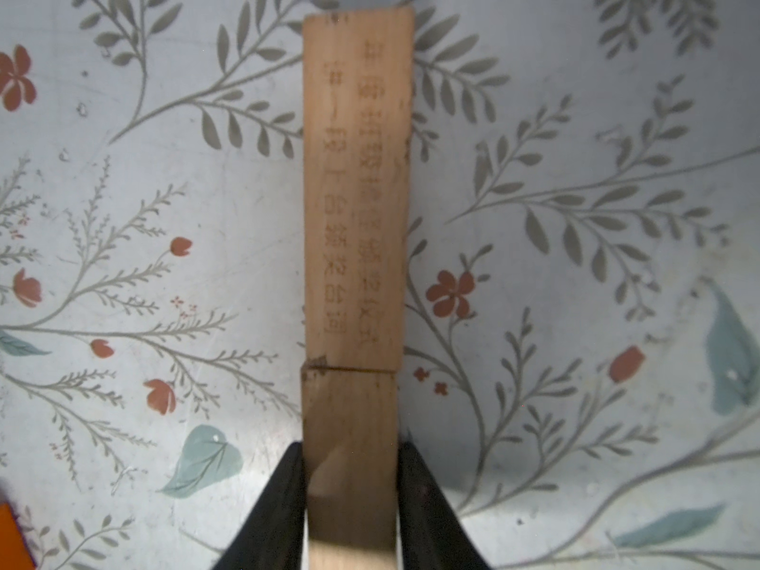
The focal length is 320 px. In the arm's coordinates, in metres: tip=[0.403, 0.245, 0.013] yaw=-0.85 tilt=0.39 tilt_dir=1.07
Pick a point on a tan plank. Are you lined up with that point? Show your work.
Tan plank: pixel (349, 418)
Going straight down, the gripper lands at: (356, 462)
Gap right in the picture ~ 0.000 m
Gap up in the picture ~ 0.018 m
Picture right, in the arm's axes = (cos(yaw), sin(yaw)) = (cos(-0.85), sin(-0.85)) = (0.660, -0.751)
Picture up, in the arm's axes = (-sin(yaw), cos(yaw)) = (0.751, 0.660)
Move = gap right * picture right + gap up * picture up = 0.000 * (0.660, -0.751) + 0.018 * (0.751, 0.660) = (0.014, 0.012) m
New position = tip + move = (0.403, 0.245) + (0.014, 0.012) = (0.417, 0.257) m
Length of the move = sqrt(0.014**2 + 0.012**2) = 0.018 m
Lined up (within 0.02 m)? 0.018 < 0.02, so yes
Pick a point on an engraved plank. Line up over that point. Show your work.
Engraved plank: pixel (356, 198)
Going straight down, the gripper lands at: (356, 462)
Gap right in the picture ~ 0.002 m
Gap up in the picture ~ 0.069 m
Picture right, in the arm's axes = (cos(yaw), sin(yaw)) = (cos(-0.85), sin(-0.85)) = (0.660, -0.751)
Picture up, in the arm's axes = (-sin(yaw), cos(yaw)) = (0.751, 0.660)
Move = gap right * picture right + gap up * picture up = 0.002 * (0.660, -0.751) + 0.069 * (0.751, 0.660) = (0.053, 0.044) m
New position = tip + move = (0.403, 0.245) + (0.053, 0.044) = (0.456, 0.289) m
Length of the move = sqrt(0.053**2 + 0.044**2) = 0.069 m
Lined up before the move (within 0.02 m)? 0.069 >= 0.02, so no
